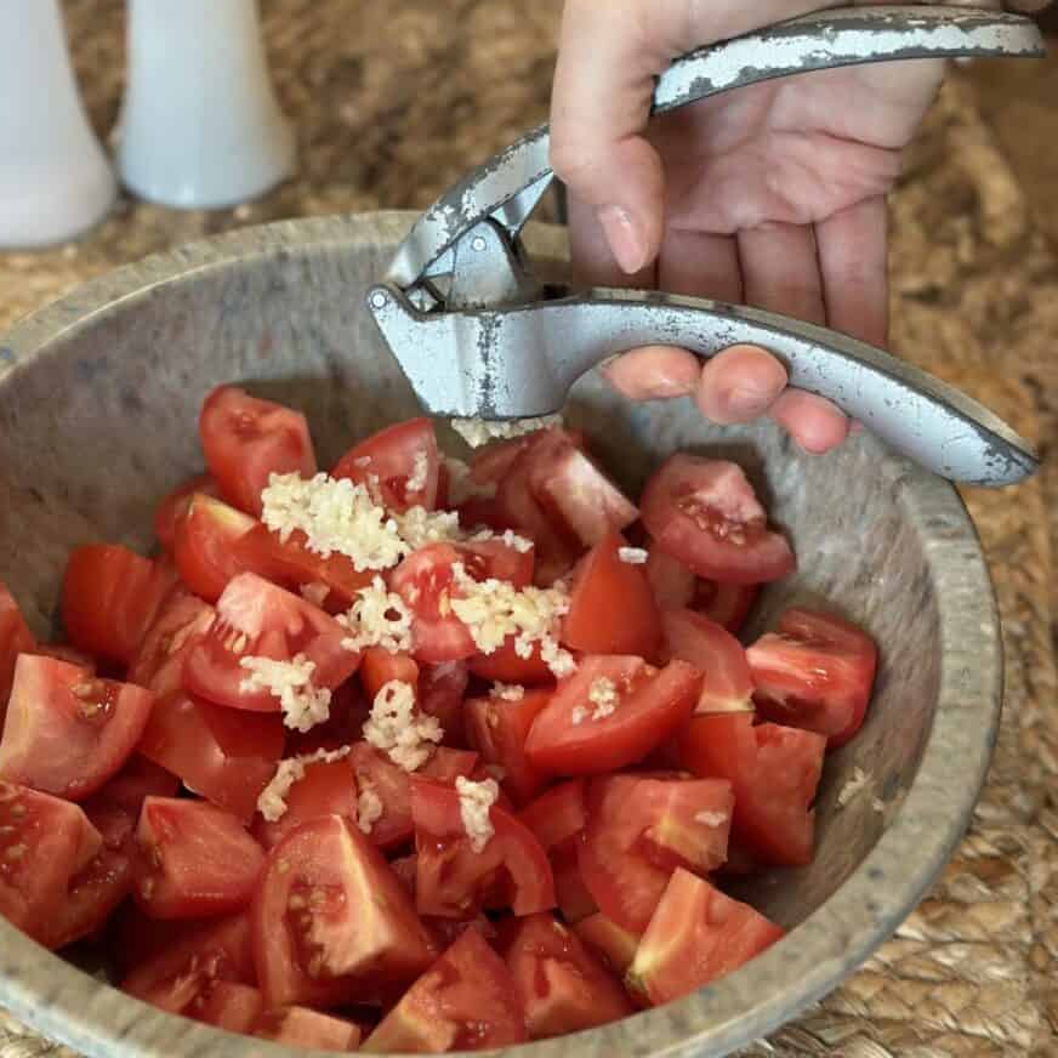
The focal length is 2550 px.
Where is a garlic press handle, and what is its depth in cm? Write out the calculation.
Pixel: (632, 320)
Edges: (374, 316), (1035, 454)
Apparent size = sqrt((1035 - 374)**2 + (454 - 316)**2) = 675 px
Actual size ~ 15.2 cm
Distance from the camera = focal length * actual size / apparent size = 2550 * 15.2 / 675 = 57.4 cm
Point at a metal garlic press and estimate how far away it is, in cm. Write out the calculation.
Pixel: (567, 334)
Edges: (377, 324), (1044, 51)
Apparent size = sqrt((1044 - 377)**2 + (324 - 51)**2) = 721 px
Actual size ~ 16.3 cm
Distance from the camera = focal length * actual size / apparent size = 2550 * 16.3 / 721 = 57.6 cm
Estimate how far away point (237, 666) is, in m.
0.561
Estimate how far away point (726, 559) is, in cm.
60.3
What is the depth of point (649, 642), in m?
0.583
